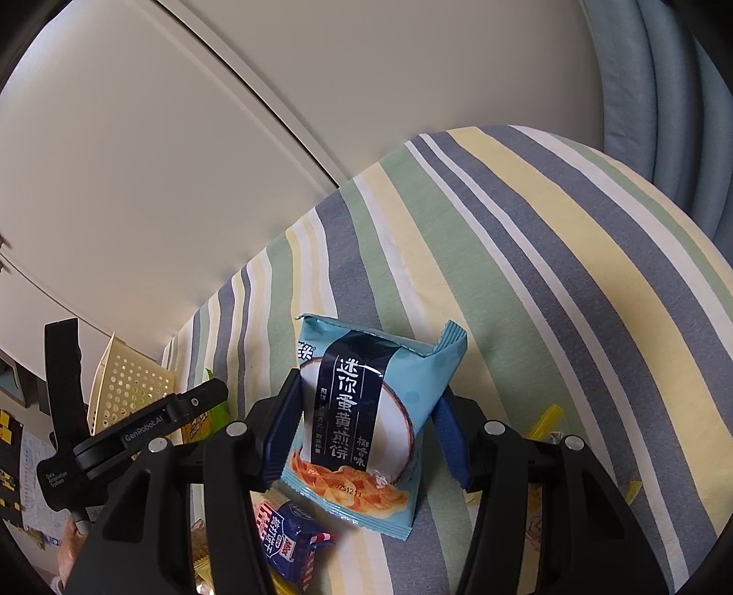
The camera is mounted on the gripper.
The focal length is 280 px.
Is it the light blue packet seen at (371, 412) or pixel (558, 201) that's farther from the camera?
pixel (558, 201)

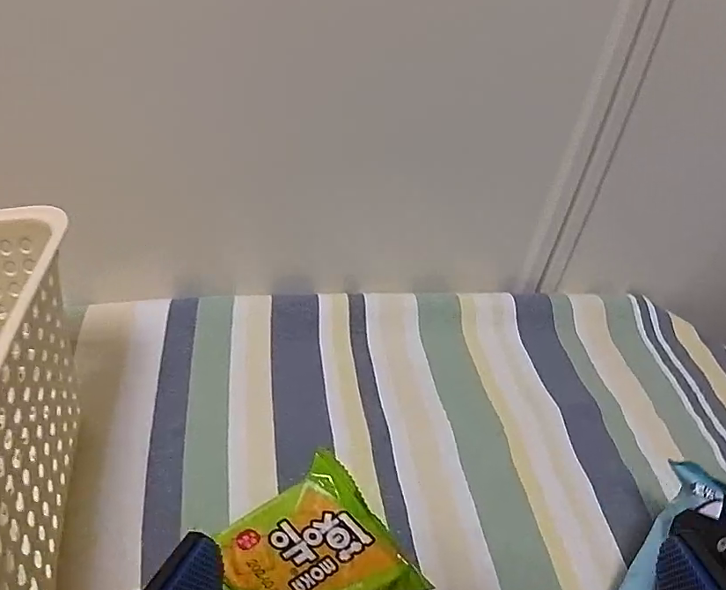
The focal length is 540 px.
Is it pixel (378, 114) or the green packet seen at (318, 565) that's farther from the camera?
pixel (378, 114)

